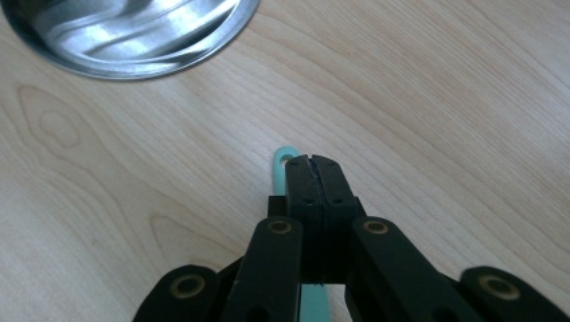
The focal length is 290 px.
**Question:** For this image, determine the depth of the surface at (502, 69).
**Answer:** 6.7 in.

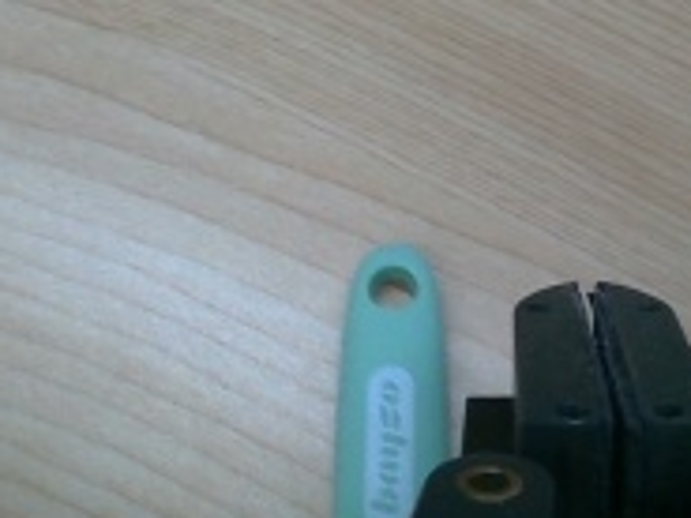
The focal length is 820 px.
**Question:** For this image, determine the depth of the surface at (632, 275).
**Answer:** 5.5 in.

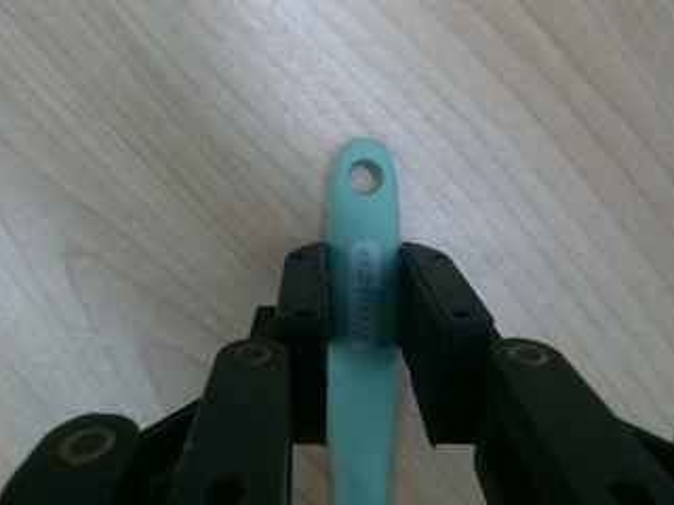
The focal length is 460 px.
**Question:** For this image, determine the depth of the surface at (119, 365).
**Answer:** 4.4 in.

